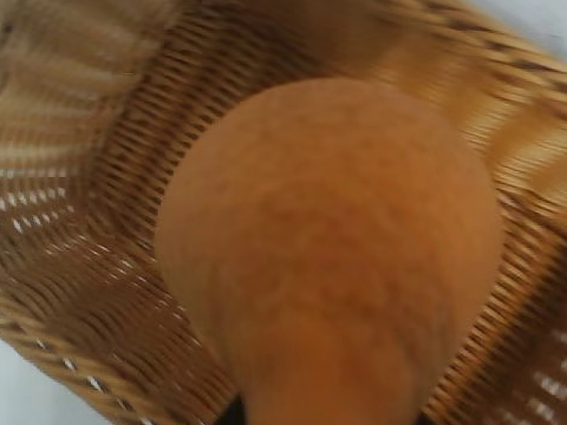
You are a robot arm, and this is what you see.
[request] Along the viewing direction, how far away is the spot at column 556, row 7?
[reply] 27.4 cm.
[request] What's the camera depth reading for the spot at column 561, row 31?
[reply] 27.4 cm.
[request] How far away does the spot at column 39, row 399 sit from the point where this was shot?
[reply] 30.9 cm.
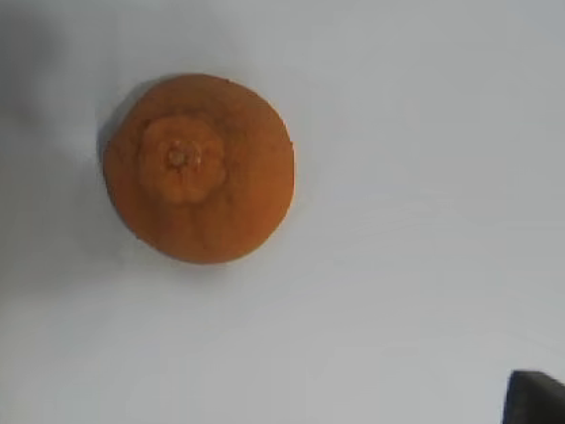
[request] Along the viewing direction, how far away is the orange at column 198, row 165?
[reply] 28.0 cm.
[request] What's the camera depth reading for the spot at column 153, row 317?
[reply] 34.4 cm.
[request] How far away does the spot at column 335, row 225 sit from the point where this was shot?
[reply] 34.4 cm.
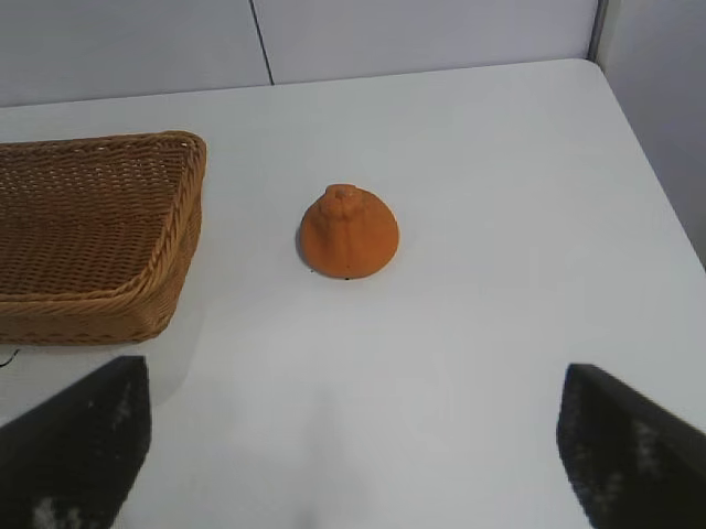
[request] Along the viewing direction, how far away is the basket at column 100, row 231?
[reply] 57.8 cm.
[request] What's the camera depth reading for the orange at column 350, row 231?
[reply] 49.8 cm.
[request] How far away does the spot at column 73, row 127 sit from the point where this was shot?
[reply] 73.6 cm.
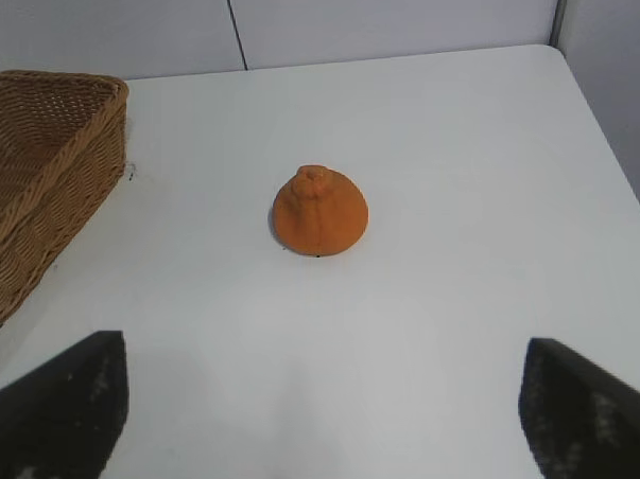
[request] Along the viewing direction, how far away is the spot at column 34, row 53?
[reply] 74.5 cm.
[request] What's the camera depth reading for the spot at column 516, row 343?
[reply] 43.8 cm.
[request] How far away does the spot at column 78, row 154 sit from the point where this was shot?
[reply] 51.3 cm.
